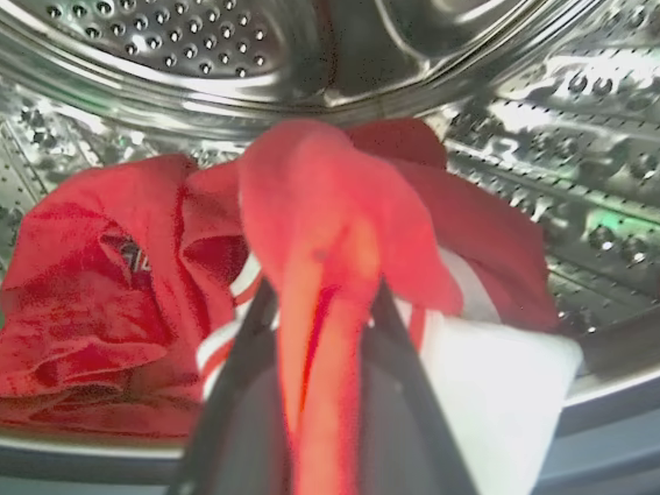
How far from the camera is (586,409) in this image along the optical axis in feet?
0.602

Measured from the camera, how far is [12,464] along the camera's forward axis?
0.167 meters

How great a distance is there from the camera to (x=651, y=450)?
0.166 metres

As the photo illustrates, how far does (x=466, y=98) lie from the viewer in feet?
1.349

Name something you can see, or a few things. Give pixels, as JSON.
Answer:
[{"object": "red clothes", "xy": [338, 212]}]

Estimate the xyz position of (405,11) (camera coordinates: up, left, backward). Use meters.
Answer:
(0.168, -0.053, -0.402)

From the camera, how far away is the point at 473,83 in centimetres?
41.6

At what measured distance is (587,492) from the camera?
0.171m

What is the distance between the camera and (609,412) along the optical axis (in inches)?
7.05

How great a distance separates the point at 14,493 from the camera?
0.162 meters
